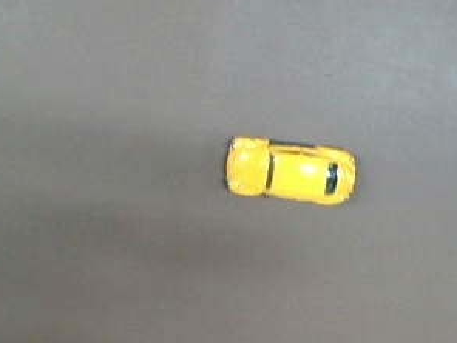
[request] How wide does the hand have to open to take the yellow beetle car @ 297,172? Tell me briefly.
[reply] The span of the yellow beetle car @ 297,172 from edge to edge is 1.8 inches.
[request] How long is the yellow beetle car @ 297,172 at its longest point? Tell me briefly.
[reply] The object referred to as the yellow beetle car @ 297,172 is roughly 4.1 inches long.
